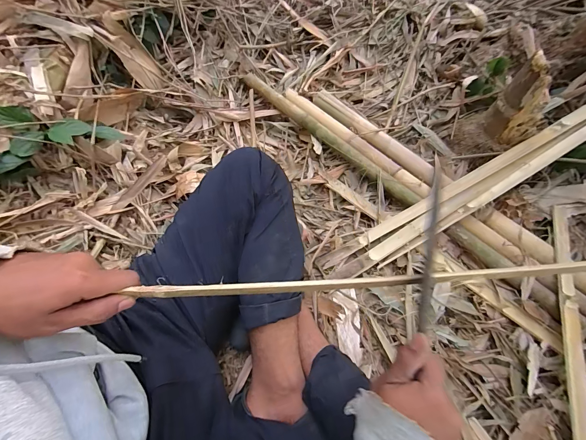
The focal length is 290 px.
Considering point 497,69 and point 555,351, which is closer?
point 555,351

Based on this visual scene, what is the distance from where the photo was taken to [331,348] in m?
0.499

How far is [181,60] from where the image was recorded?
2.970 ft

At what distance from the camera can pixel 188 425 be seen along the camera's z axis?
355 mm

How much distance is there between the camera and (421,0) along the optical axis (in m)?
1.136

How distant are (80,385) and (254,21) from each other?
3.482ft

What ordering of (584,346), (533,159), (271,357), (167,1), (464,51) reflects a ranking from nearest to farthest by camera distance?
(271,357) < (584,346) < (533,159) < (167,1) < (464,51)

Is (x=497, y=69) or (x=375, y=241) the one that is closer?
(x=375, y=241)

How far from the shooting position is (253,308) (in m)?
0.466

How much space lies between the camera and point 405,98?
3.034 ft

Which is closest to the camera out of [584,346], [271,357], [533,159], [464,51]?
[271,357]

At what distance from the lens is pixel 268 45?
3.114ft

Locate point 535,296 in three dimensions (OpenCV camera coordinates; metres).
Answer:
(0.507, 0.160, 0.616)

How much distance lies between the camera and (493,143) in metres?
0.731

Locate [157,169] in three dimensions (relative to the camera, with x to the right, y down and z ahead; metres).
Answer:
(-0.300, -0.111, 0.653)

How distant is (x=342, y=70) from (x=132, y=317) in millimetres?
935

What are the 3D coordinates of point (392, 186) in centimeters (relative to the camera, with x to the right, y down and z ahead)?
(24.6, -8.2, 72.7)

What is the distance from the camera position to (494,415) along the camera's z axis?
546mm

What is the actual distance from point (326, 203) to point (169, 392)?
53.3 centimetres

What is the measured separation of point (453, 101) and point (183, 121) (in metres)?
0.822

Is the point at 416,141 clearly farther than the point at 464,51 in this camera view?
No

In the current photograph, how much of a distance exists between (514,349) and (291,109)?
0.762 m

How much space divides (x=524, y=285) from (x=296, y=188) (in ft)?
1.785
